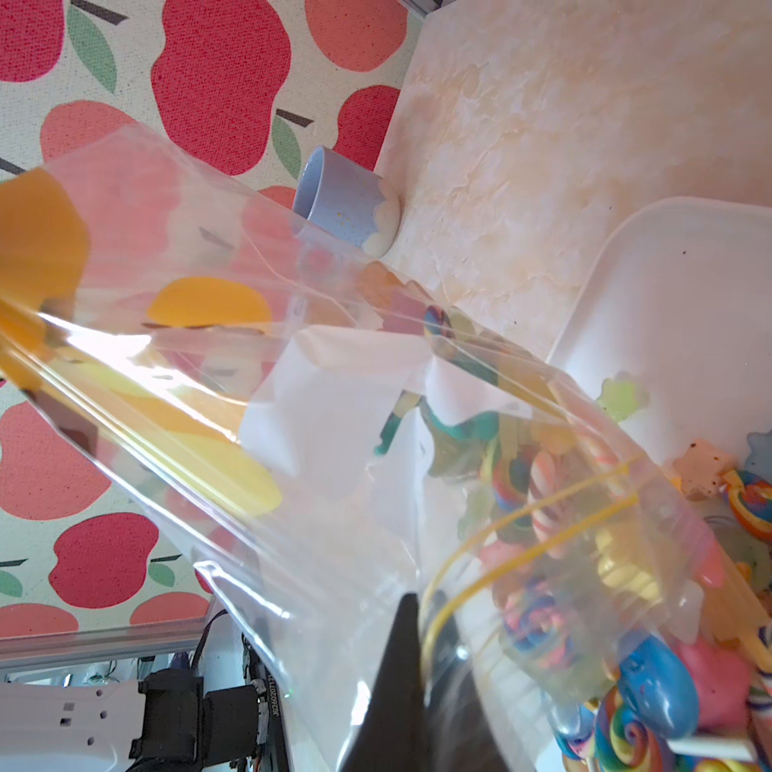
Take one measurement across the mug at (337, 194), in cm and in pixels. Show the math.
Physical size ≈ 11.6 cm
Edge pixels: (301, 174), (397, 228)
Size in pixels = sqrt((397 - 301)^2 + (228 - 174)^2) = 110 px
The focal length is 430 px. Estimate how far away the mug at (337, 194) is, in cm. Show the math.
Distance from the camera = focal length * physical size / size in pixels = 430 * 11.6 / 110 = 45.3 cm
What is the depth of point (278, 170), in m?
0.556
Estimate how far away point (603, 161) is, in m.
0.260
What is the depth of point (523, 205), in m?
0.309
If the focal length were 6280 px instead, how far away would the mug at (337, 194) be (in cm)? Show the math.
Distance from the camera = focal length * physical size / size in pixels = 6280 * 11.6 / 110 = 662.3 cm
